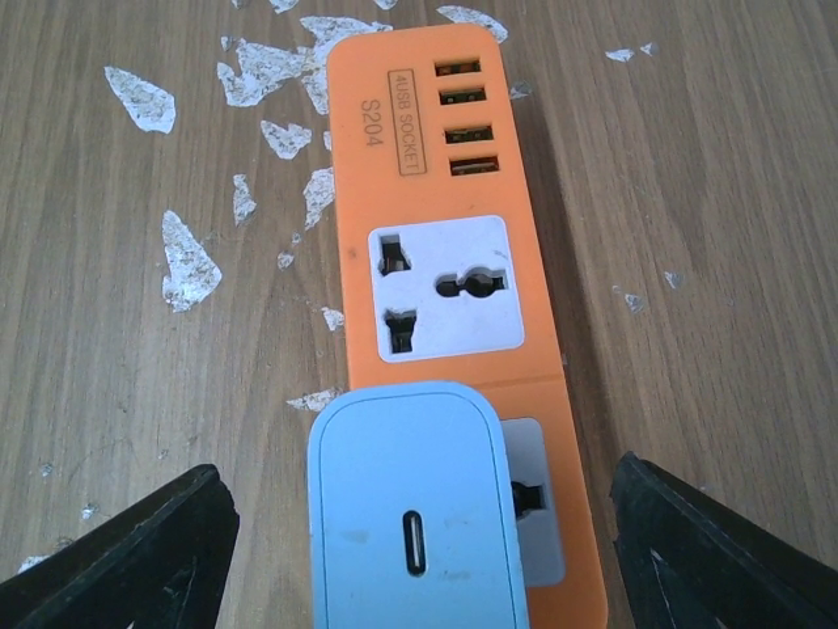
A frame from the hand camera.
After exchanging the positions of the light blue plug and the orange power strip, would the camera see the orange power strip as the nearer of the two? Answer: yes
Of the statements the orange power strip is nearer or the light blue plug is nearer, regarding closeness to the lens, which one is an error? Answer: the orange power strip is nearer
